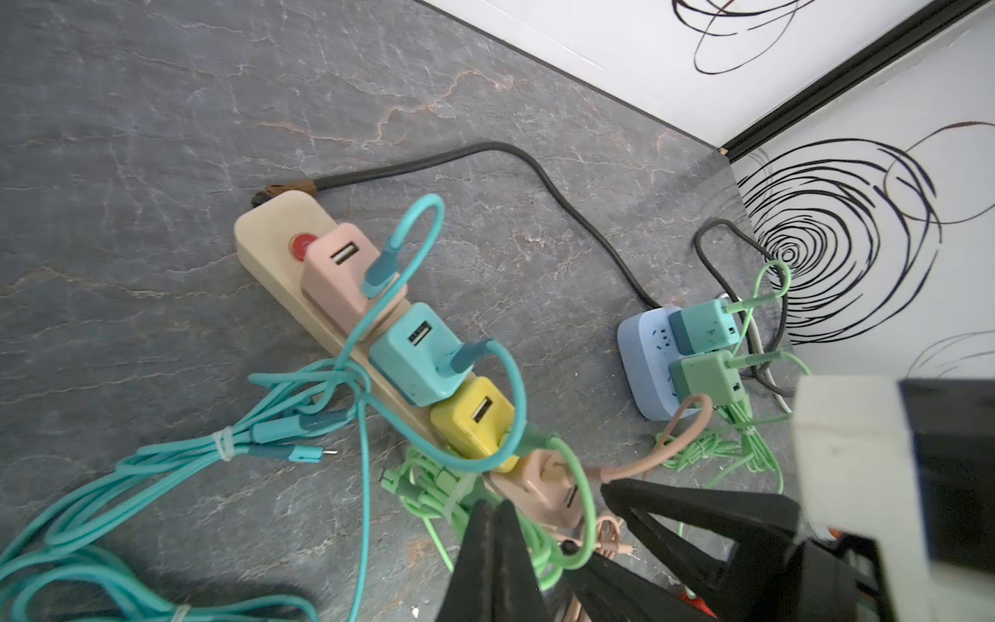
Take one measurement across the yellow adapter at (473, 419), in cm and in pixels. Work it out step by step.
Actual span ≈ 3.3 cm
Edges: (449, 442), (502, 394)
Span in pixels = √((502 - 449)² + (442 - 394)²) = 72 px
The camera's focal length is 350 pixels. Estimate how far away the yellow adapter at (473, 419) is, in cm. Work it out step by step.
Depth = focal length · actual span / span in pixels = 350 · 3.3 / 72 = 16.0 cm
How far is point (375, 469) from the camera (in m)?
0.206
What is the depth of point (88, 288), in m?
0.165
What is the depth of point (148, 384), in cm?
16.6
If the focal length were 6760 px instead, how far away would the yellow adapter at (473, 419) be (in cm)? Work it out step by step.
Depth = focal length · actual span / span in pixels = 6760 · 3.3 / 72 = 309.8 cm
